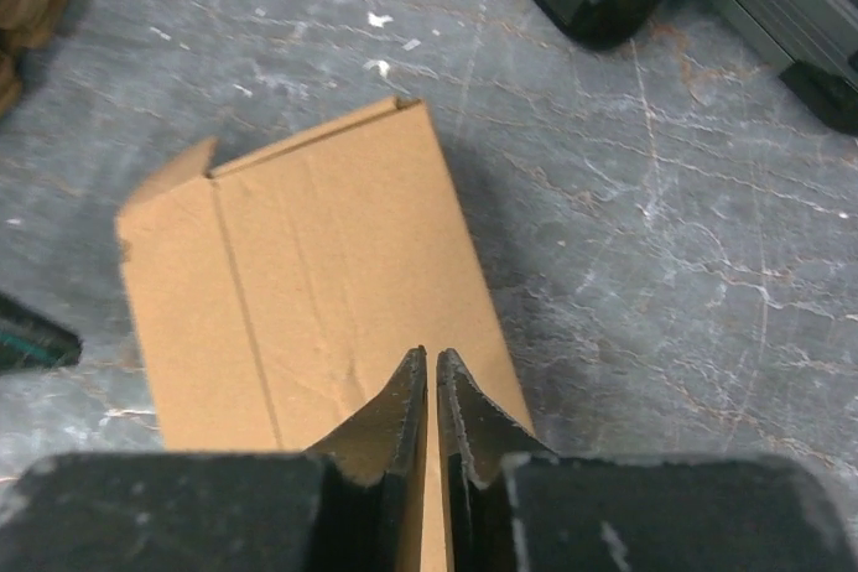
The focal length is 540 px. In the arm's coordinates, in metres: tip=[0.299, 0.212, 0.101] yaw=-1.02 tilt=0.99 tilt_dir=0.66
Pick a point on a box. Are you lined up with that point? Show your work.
Box: at (302, 265)
Where the gripper would land if it went straight down: (466, 354)
Error right in the picture: about -0.057 m
Error up in the picture: about 0.035 m
Picture right, in the arm's axes = (cos(yaw), sin(yaw)) = (cos(-1.02), sin(-1.02)) = (0.523, -0.852)
Picture up, in the arm's axes = (-sin(yaw), cos(yaw)) = (0.852, 0.523)
Move = error right * picture right + error up * picture up = -0.057 * (0.523, -0.852) + 0.035 * (0.852, 0.523) = (0.000, 0.067) m
Target = tip + move = (0.299, 0.212) + (0.000, 0.067) = (0.299, 0.279) m
Length of the move = sqrt(0.000^2 + 0.067^2) = 0.067 m
Lined up (within 0.02 m)? 0.067 >= 0.02, so no
